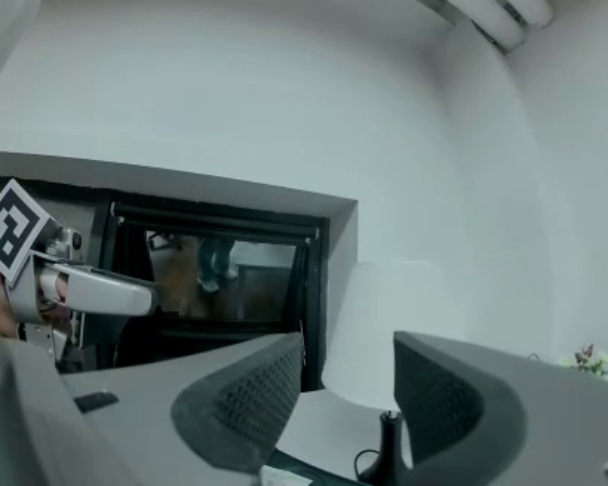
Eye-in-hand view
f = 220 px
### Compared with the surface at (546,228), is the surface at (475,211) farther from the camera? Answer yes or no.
yes

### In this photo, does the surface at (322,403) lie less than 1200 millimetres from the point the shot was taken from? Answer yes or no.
yes

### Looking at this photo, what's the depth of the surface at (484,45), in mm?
663 millimetres

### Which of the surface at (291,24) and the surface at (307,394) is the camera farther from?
the surface at (291,24)

